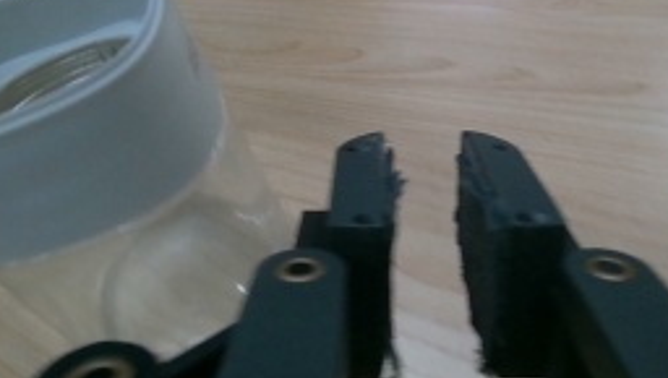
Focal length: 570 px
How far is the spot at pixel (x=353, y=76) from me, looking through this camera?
Depth: 27.3cm.

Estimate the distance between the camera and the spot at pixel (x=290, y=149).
About 24.9cm from the camera.

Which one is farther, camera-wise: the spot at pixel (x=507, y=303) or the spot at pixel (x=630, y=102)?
It would be the spot at pixel (x=630, y=102).

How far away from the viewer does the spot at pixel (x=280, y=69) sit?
It's roughly 29.6cm from the lens.

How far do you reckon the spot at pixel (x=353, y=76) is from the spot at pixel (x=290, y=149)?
Best guess: 5.3cm.

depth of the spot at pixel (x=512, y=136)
Depth: 21.7cm.

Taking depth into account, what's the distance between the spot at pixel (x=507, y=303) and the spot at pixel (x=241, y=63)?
Looks like 25.7cm.

